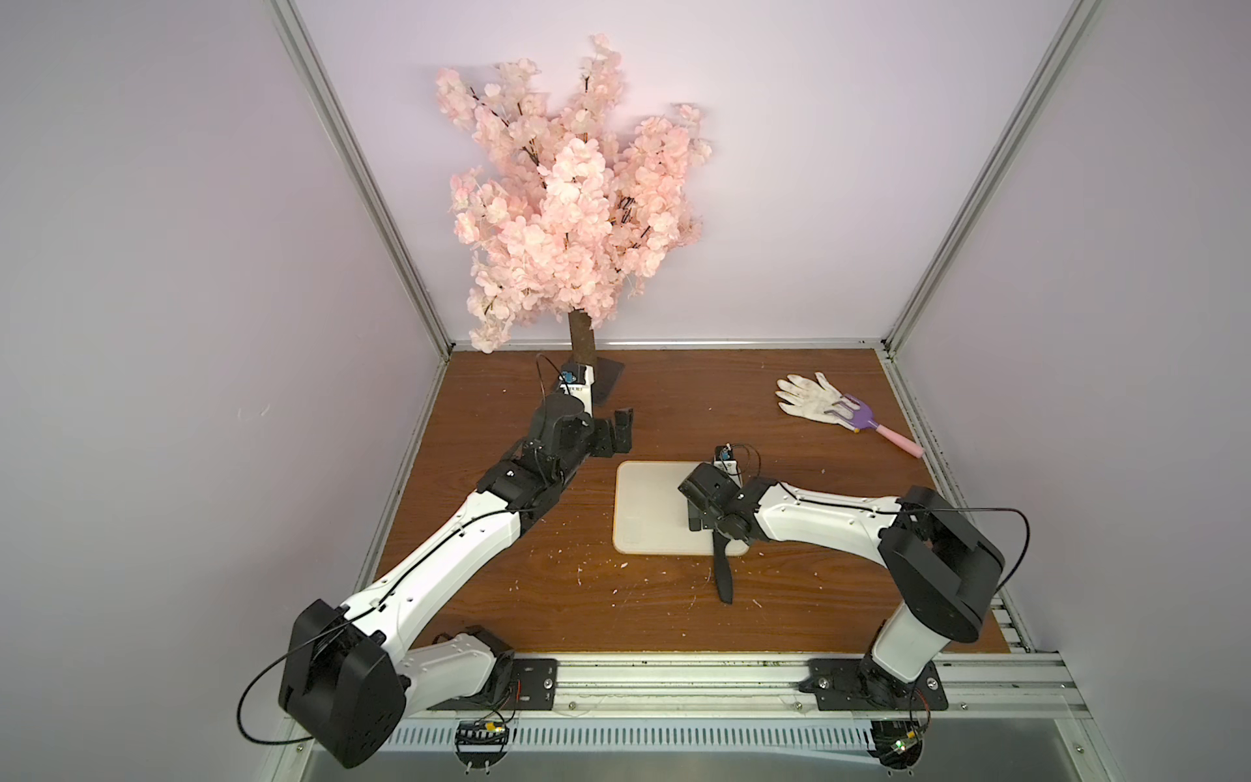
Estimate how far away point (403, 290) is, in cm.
110.3
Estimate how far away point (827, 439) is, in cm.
105.8
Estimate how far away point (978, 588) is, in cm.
46.0
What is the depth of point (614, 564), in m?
0.876
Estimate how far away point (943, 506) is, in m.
0.489
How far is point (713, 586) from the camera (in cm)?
84.5
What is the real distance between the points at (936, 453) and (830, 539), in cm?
69.8
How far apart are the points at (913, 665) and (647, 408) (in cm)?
69.0
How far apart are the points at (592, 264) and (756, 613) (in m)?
0.655
